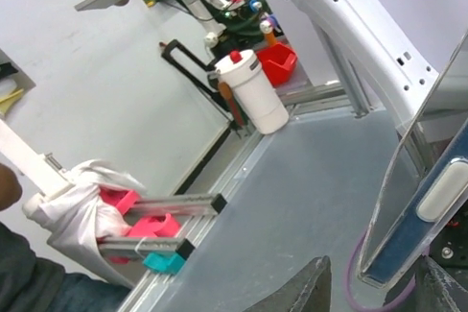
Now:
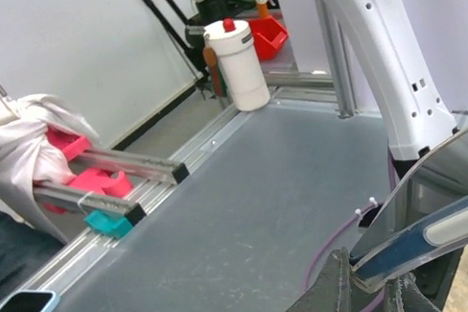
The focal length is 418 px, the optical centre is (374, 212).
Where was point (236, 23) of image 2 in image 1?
[242, 53]
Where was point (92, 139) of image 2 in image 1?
[139, 191]
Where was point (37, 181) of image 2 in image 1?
[100, 238]
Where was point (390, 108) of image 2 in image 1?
[383, 88]
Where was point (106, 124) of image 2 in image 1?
[160, 179]
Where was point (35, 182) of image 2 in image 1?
[98, 239]
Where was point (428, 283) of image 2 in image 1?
[465, 254]
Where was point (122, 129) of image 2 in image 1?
[174, 181]
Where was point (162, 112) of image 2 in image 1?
[205, 159]
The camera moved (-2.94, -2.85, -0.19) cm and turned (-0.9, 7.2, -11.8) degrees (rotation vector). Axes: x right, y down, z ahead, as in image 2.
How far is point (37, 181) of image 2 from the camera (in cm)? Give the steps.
Match in image 1: (100, 238)
Lens distortion: too large to triangulate
Depth by eye ≈ 75.9 cm
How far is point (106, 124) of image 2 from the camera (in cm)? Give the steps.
Match in image 1: (160, 179)
Lens distortion: small
With the camera's turn undone = (160, 179) rotated by (0.9, -7.2, 11.8) degrees = (102, 118)
Shift in y = 118 - 124 = -6 px, too small to triangulate
Depth by eye ≈ 250.7 cm
